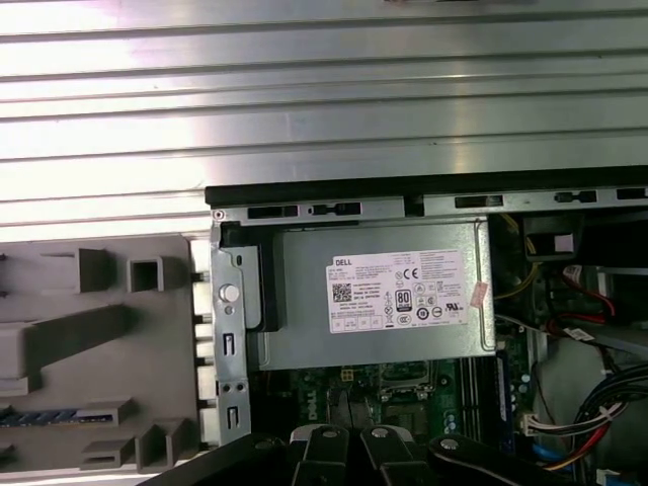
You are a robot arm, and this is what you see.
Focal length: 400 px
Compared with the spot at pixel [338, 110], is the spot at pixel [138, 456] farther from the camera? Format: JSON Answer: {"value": false}
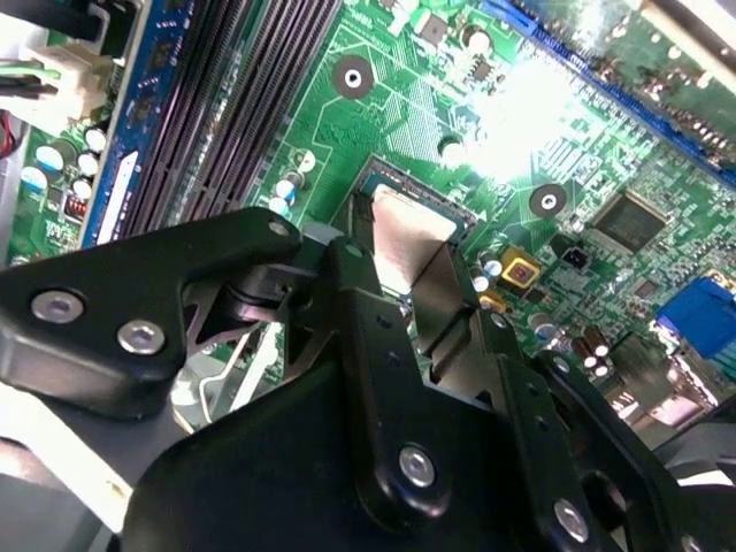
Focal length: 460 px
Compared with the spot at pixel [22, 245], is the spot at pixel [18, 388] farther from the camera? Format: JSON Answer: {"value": false}
